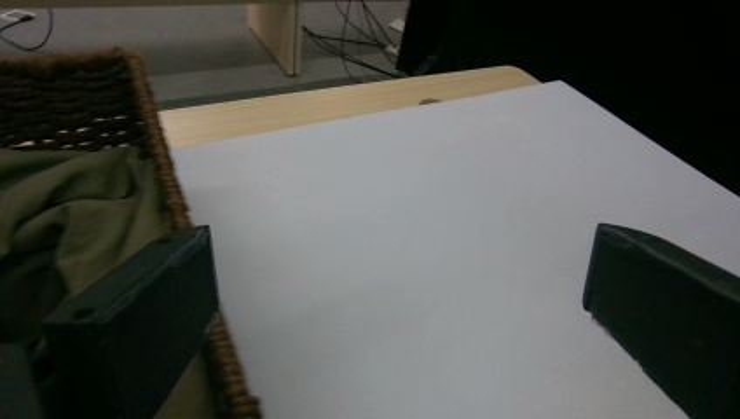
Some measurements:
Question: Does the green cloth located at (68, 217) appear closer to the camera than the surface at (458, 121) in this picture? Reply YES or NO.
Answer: YES.

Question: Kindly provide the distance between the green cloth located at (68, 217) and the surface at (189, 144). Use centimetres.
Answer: 21.8 centimetres.

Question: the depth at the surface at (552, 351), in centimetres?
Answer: 28.7 centimetres.

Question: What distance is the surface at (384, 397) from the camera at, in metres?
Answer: 0.246 metres.

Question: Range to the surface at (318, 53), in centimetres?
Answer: 194.0 centimetres.

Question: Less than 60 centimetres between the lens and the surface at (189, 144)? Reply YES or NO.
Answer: YES.

